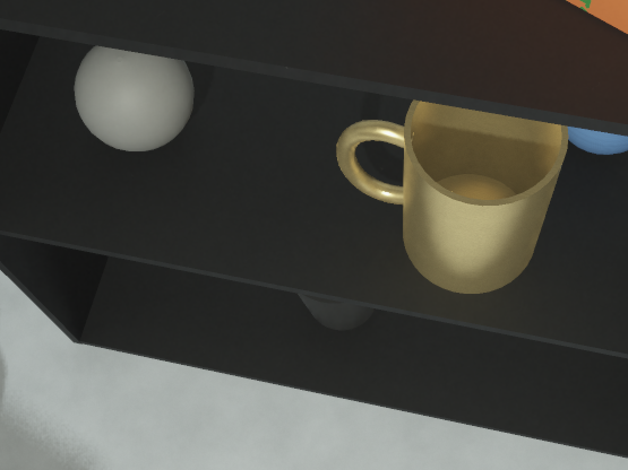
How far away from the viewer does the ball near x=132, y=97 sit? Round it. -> 21 inches.
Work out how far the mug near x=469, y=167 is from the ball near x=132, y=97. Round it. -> 7 inches.
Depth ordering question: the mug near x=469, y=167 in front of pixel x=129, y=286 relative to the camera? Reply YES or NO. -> YES.
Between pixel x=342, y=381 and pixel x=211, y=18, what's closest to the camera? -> Pixel x=211, y=18.
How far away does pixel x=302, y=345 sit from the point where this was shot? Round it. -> 30 inches.
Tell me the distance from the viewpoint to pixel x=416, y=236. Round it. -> 20 inches.
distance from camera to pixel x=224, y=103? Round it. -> 24 inches.
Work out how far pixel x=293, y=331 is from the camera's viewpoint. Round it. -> 31 inches.
